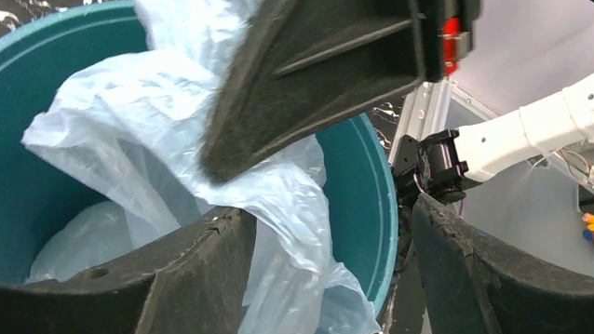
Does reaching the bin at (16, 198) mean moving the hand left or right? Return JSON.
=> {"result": "left"}
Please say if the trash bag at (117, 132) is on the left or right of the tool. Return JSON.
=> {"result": "left"}
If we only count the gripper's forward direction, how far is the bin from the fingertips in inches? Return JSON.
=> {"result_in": 2.4}
